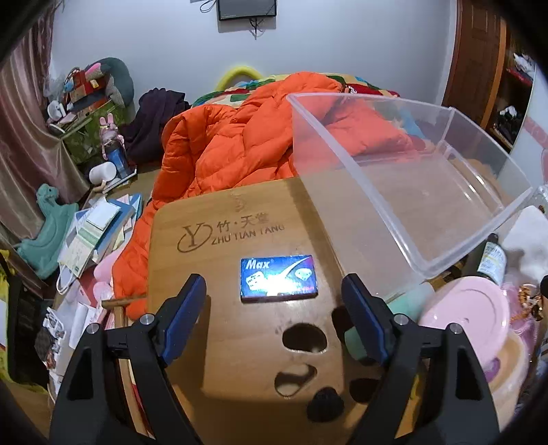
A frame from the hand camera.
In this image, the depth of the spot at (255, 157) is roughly 9.1 inches.
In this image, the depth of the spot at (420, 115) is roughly 7.2 inches.
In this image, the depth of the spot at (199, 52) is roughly 43.1 inches.
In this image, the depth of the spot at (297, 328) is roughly 4.6 inches.
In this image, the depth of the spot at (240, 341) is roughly 4.4 inches.
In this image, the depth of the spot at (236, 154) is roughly 9.6 inches.
